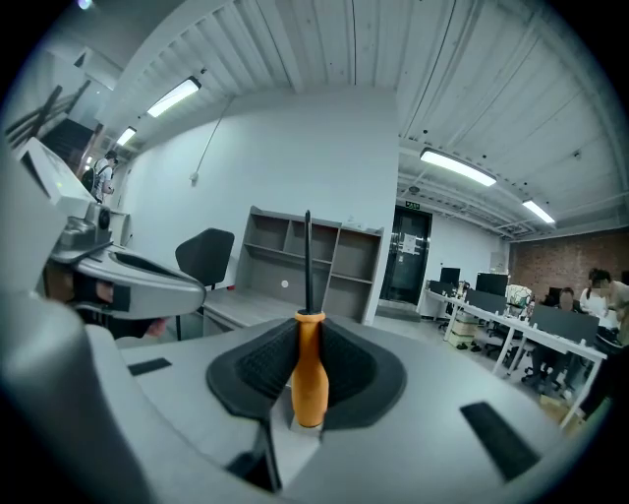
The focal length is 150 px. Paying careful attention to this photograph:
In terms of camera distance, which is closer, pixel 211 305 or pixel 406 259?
pixel 211 305

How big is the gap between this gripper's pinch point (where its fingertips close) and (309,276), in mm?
33

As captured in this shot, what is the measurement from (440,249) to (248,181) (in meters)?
4.176

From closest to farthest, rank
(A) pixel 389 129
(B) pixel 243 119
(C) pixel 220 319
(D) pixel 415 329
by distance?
1. (C) pixel 220 319
2. (A) pixel 389 129
3. (B) pixel 243 119
4. (D) pixel 415 329

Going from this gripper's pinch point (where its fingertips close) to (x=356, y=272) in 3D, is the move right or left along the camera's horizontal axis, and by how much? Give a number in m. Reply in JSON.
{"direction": "right", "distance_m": 0.290}

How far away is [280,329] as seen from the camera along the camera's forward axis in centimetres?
8.5

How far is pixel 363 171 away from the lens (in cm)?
96.7

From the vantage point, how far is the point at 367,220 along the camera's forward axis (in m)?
0.949

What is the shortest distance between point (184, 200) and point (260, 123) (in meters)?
1.159

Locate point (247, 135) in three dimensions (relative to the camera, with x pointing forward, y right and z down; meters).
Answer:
(1.177, -0.648, -1.112)

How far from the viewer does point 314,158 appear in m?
1.033

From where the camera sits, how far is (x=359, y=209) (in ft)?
3.154

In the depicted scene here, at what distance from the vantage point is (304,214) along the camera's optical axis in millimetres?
1027

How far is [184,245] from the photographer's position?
2.272 ft

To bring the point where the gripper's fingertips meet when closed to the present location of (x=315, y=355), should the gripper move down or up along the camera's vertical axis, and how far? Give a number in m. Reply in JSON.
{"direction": "down", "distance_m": 0.030}

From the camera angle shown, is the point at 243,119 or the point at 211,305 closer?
the point at 211,305

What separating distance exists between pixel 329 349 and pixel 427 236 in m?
4.283

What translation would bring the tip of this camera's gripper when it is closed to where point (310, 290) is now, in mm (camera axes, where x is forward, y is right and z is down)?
(6, 5, -20)

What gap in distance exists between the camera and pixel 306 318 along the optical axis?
0.340 ft

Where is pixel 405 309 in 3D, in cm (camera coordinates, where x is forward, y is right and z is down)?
(310.8, 223.1, 147.5)

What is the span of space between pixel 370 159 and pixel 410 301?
3.645 metres

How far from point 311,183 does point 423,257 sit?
142.37 inches

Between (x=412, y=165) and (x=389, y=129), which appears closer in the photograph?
(x=389, y=129)

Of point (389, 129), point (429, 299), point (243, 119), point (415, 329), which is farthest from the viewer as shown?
point (429, 299)

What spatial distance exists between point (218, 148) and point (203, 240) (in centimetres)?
119.6

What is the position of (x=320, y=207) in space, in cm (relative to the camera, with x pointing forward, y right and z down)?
(100.8, 5.3, -28.8)

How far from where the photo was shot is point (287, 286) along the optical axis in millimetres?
1026
